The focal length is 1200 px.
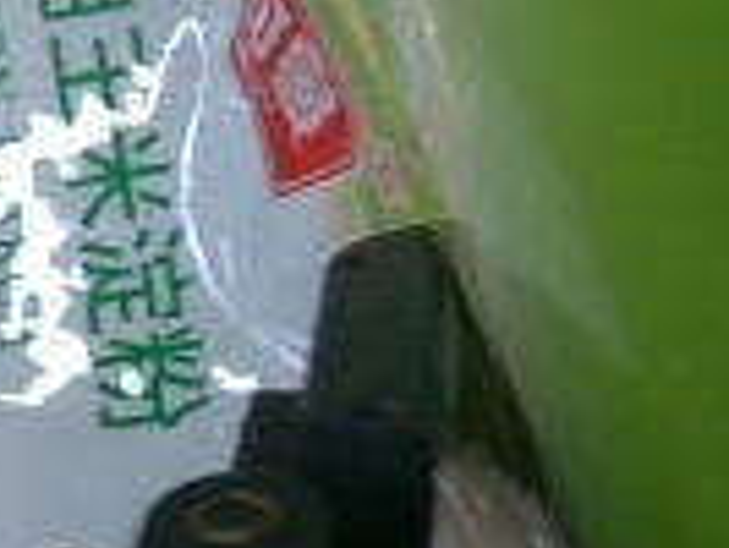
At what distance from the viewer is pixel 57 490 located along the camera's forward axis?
109 mm

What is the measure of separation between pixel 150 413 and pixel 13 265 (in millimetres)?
32

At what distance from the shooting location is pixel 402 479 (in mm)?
76

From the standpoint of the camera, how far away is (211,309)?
100mm

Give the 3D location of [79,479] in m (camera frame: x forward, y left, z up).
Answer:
(0.108, 0.025, -0.018)

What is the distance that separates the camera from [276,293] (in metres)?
0.10

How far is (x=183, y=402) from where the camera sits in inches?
3.85

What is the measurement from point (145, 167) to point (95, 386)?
23 mm

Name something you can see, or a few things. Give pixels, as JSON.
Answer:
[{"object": "bag", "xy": [682, 150]}]

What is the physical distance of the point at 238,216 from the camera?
10.3 cm

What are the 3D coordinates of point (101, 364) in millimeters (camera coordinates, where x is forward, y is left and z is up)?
(110, 24, -8)

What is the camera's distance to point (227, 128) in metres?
0.10

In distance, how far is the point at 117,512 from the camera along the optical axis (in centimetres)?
9.8
